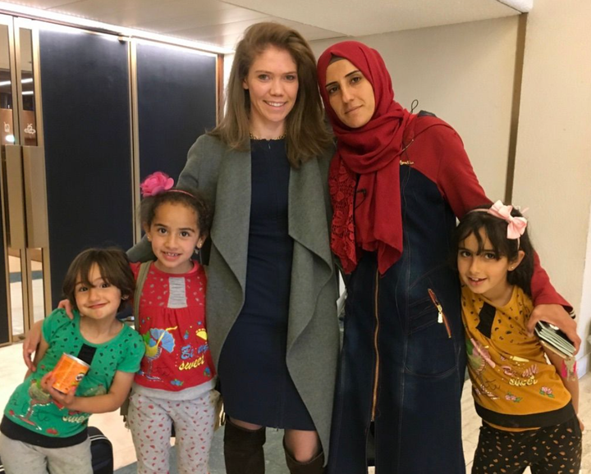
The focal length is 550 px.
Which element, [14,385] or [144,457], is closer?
[144,457]

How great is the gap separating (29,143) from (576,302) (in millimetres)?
3187

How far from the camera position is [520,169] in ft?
8.91

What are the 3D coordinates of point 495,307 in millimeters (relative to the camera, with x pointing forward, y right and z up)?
(1409, 512, -182)

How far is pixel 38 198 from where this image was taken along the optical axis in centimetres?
336

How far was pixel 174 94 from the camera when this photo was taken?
4.05 m

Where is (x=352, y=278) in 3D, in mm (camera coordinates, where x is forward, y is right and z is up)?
(1468, 152, -111)

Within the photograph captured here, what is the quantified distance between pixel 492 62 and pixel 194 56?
2.29 m

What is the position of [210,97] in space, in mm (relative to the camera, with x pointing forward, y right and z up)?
(4301, -664, 1088)

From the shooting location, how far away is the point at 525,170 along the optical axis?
106 inches

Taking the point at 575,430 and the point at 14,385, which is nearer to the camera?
the point at 575,430

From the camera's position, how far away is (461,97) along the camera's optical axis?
285 cm

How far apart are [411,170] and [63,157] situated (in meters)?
2.79

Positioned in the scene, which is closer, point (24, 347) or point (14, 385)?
point (24, 347)

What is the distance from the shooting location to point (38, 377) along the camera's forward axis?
55.6 inches

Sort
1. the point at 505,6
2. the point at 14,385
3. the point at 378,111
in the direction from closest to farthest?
the point at 378,111 < the point at 505,6 < the point at 14,385

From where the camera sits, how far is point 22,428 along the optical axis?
4.61ft

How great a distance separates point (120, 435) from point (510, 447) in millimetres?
1678

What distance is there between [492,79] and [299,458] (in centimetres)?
211

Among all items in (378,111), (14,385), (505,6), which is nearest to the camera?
(378,111)

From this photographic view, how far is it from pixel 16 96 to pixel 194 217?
2.38 metres

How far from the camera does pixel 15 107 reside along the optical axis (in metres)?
3.24

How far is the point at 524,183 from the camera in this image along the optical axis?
2725 mm
